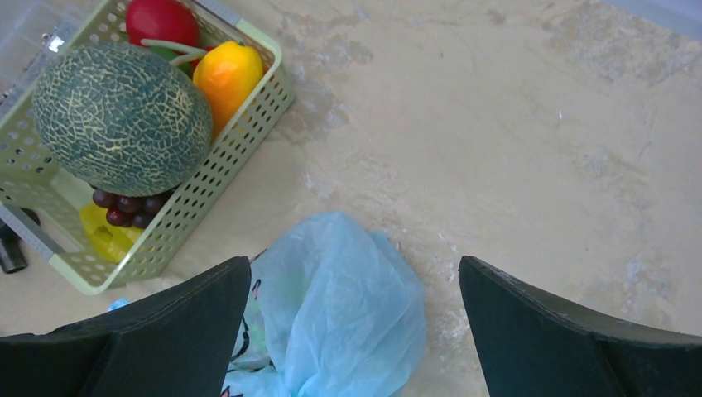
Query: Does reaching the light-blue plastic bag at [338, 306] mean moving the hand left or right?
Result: left
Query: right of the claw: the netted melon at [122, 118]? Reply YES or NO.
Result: NO
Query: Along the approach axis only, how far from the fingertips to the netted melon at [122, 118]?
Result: 12.1 cm
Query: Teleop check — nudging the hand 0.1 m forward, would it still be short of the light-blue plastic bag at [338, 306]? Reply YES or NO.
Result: NO
